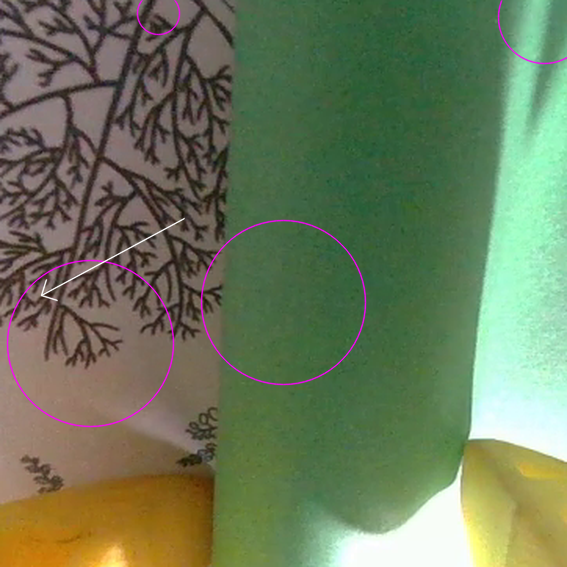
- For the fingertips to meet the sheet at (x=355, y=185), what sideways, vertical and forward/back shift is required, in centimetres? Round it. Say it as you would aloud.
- Zero centimetres to the right, five centimetres up and one centimetre back.
